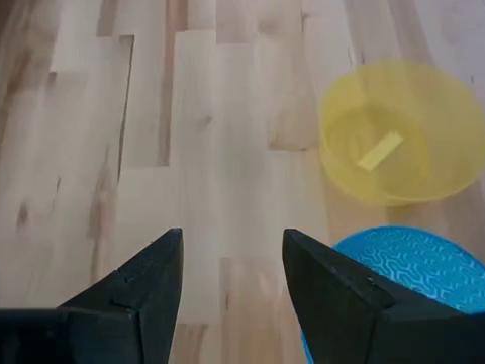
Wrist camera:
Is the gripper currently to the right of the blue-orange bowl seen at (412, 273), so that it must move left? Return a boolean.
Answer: False
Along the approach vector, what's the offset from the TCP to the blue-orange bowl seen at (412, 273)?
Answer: 6.7 cm from the fingertips.
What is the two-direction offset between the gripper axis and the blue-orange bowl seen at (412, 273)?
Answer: Move the gripper 11.3 cm right and 5.9 cm down.
